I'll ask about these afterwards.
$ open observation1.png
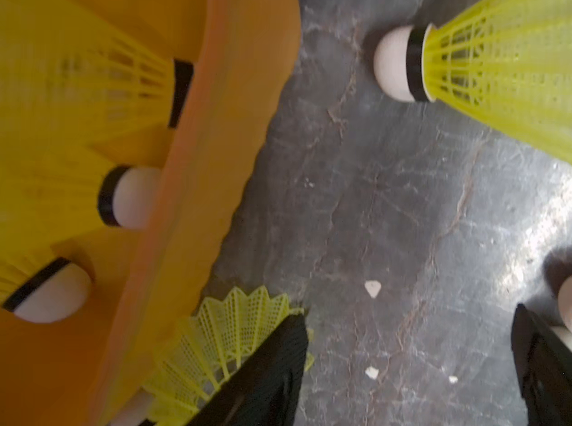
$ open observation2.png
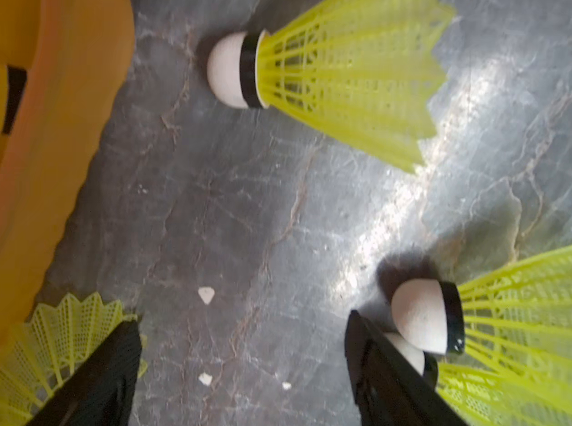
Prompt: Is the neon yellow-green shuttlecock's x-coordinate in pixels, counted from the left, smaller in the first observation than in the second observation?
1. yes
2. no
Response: 2

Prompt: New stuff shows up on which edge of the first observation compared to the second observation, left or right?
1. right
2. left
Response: 2

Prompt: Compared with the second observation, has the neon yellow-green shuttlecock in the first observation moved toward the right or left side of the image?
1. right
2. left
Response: 1

